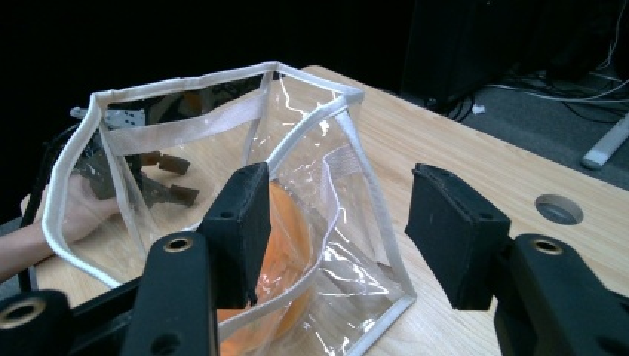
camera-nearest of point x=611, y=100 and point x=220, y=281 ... point x=220, y=281
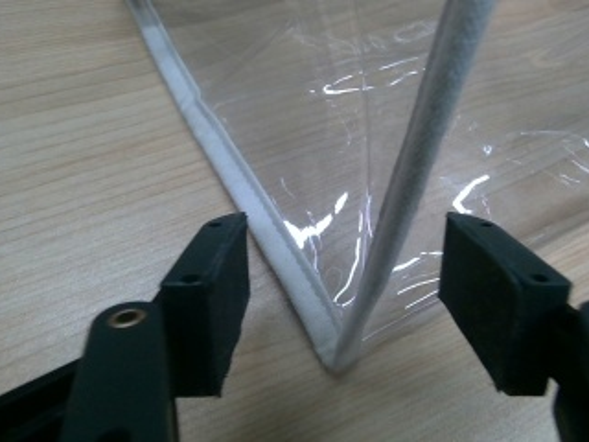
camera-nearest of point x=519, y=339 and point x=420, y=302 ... point x=519, y=339
